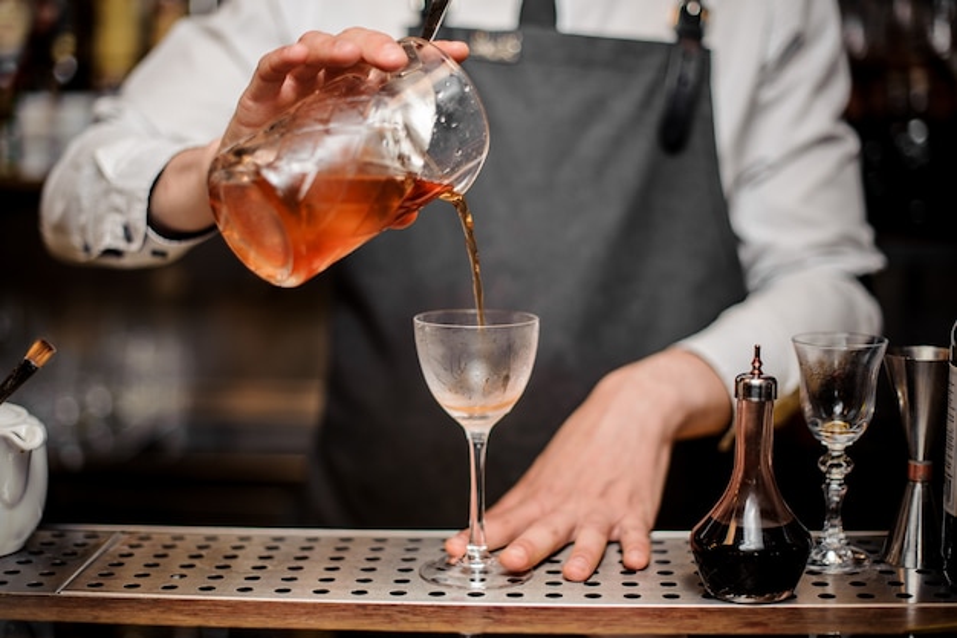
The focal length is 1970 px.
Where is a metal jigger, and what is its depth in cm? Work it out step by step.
Location: (921, 435)
Edge pixels: (914, 568), (921, 346)
Size in the image = √((921 − 914)² + (568 − 346)²) = 222 px
True size ≈ 12.3 cm
Depth = focal length × true size ÷ size in the image = 1970 × 12.3 ÷ 222 = 109.1 cm
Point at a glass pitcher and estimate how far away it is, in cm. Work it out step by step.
Location: (350, 164)
Edge pixels: (225, 237), (476, 91)
Size in the image = √((476 − 225)² + (237 − 91)²) = 290 px
True size ≈ 14.5 cm
Depth = focal length × true size ÷ size in the image = 1970 × 14.5 ÷ 290 = 98.5 cm
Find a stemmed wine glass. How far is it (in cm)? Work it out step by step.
Location: (477, 404)
Edge pixels: (474, 588), (477, 312)
Size in the image = √((477 − 474)² + (588 − 312)²) = 276 px
True size ≈ 15.1 cm
Depth = focal length × true size ÷ size in the image = 1970 × 15.1 ÷ 276 = 107.8 cm
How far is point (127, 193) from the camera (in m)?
1.335
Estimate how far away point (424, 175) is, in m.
1.024
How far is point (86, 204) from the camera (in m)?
1.374
